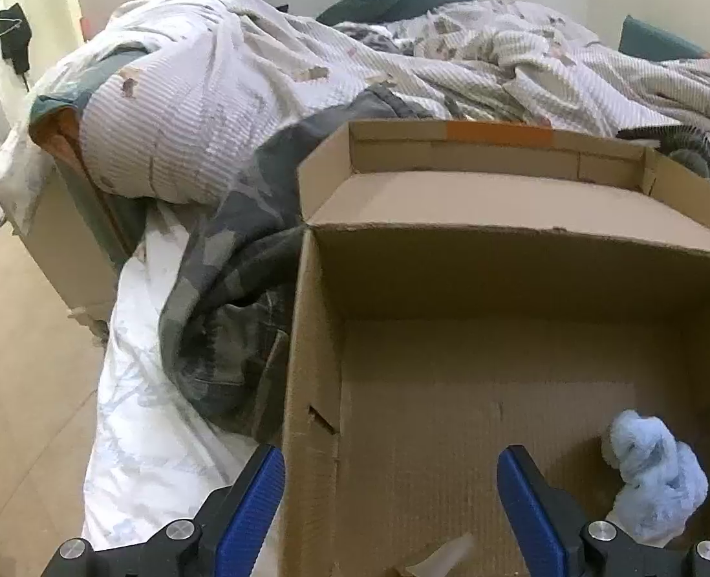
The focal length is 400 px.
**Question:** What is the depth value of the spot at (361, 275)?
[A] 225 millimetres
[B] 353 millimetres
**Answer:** [A]

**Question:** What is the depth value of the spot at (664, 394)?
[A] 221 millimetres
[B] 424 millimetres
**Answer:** [A]

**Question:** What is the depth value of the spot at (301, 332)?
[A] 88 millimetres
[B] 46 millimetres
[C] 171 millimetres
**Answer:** [C]

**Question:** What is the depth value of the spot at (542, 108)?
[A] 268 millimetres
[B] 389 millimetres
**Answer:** [B]

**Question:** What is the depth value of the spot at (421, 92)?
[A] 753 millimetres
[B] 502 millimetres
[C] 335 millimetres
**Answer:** [B]

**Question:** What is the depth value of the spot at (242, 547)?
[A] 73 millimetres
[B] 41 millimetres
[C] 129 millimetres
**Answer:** [A]

